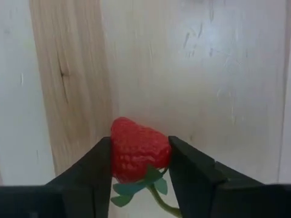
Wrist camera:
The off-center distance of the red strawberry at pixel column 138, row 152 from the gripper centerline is 3 millimeters left.
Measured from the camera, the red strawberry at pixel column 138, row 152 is 88 millimeters away.
